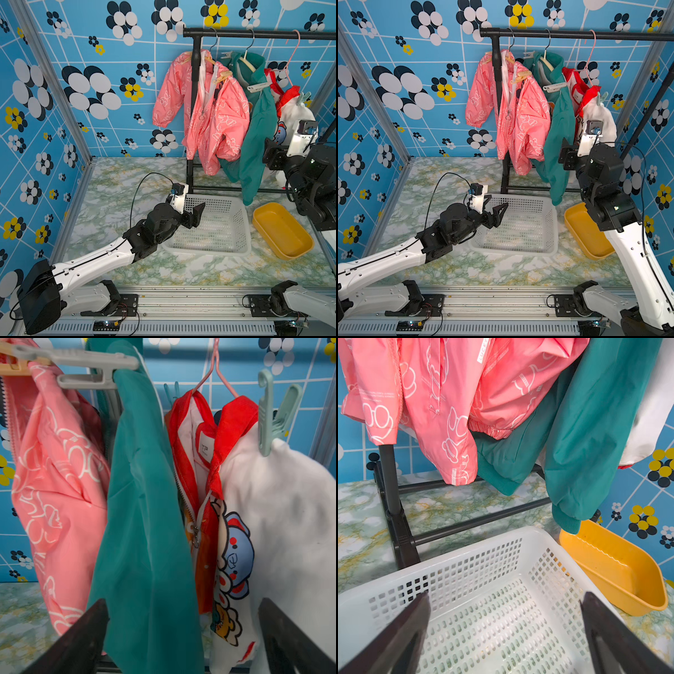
Is the fingertip distance to the white basket at (486, 541) shorter than 30 cm?
Yes
